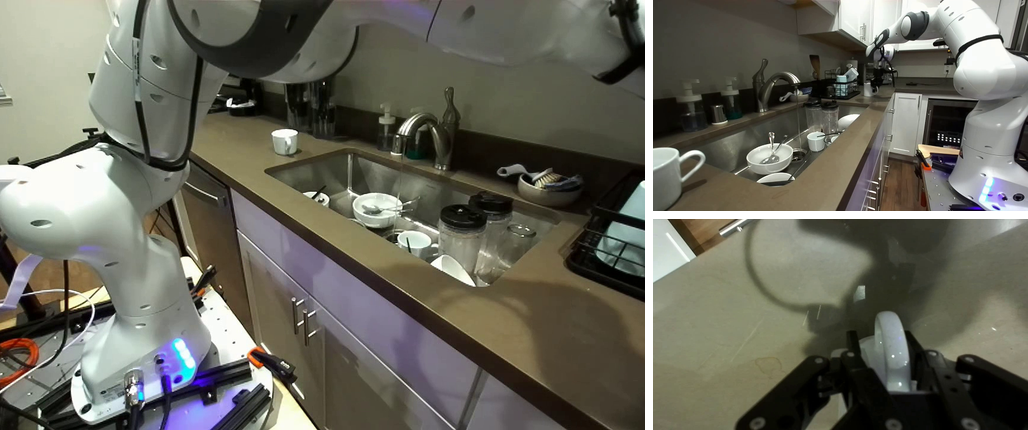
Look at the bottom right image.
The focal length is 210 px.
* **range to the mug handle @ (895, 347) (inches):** 5.5
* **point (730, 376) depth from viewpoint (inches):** 9.3
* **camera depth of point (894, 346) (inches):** 5.5
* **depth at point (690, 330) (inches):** 8.3
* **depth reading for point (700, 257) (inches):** 7.0
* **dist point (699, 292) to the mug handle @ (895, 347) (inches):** 6.9
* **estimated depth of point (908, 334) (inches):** 6.3
